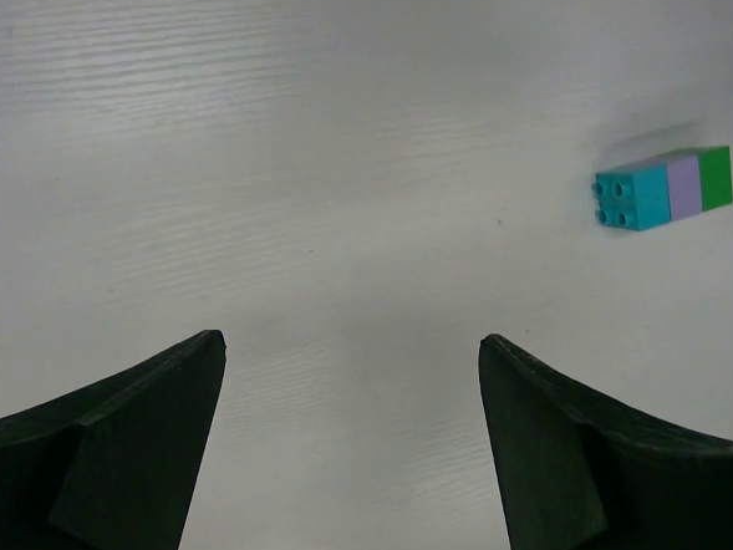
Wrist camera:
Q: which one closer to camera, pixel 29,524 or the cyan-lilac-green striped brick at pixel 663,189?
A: Pixel 29,524.
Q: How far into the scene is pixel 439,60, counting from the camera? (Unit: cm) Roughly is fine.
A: 25 cm.
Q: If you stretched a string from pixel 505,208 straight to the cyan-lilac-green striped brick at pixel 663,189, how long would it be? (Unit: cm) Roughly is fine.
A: 8 cm.
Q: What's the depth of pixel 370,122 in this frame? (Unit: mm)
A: 251 mm.
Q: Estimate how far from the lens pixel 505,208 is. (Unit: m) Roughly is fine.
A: 0.27 m.
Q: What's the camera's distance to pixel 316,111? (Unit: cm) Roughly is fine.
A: 25 cm.
